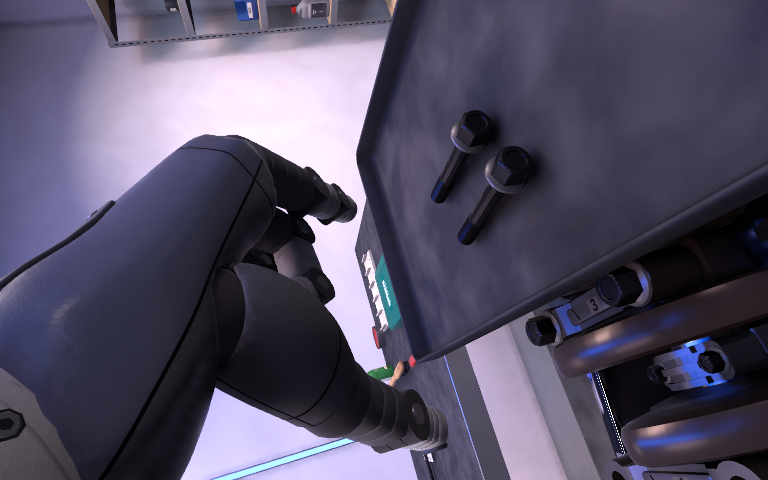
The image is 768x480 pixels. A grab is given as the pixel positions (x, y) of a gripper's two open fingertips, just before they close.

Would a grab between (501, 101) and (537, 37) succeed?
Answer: No

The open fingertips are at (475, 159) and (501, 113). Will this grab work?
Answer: Yes

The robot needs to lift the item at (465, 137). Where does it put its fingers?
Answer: [[468, 104], [497, 160]]

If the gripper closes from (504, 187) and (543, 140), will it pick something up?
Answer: Yes

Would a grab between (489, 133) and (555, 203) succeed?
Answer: No

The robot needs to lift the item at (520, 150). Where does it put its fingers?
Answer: [[503, 115], [537, 227]]

